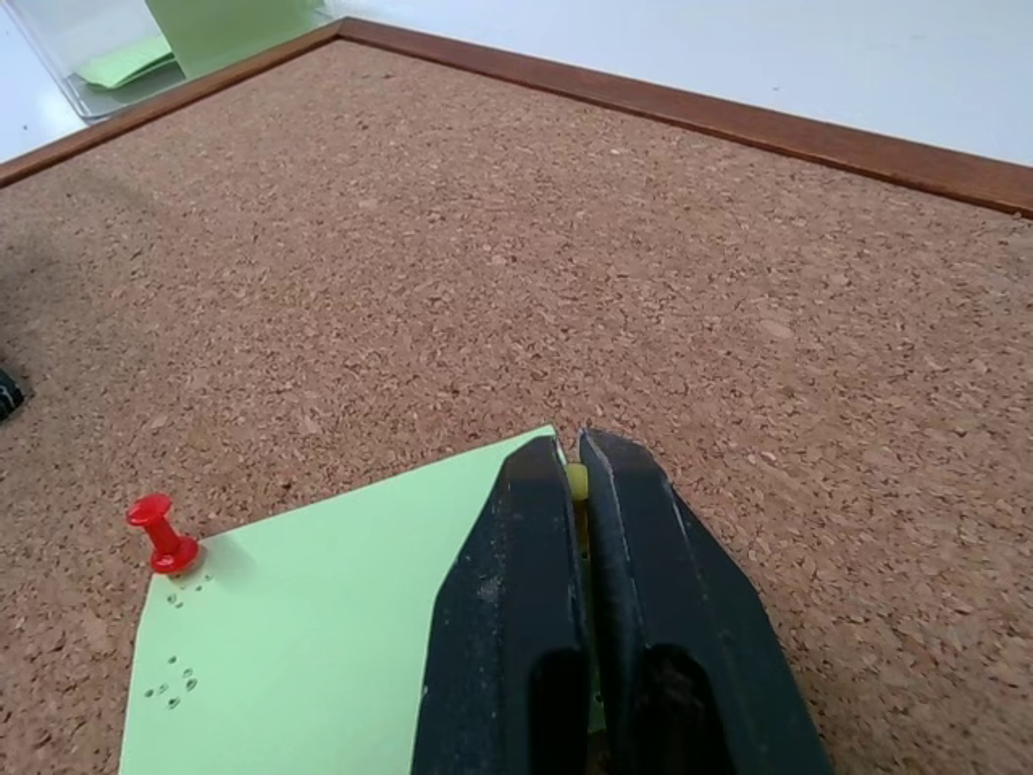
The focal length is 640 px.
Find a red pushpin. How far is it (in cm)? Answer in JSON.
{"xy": [155, 530], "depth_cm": 10.1}
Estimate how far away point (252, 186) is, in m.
0.20
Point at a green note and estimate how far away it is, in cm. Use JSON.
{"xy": [372, 628], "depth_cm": 9.5}
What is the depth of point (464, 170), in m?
0.19
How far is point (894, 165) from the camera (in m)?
0.16
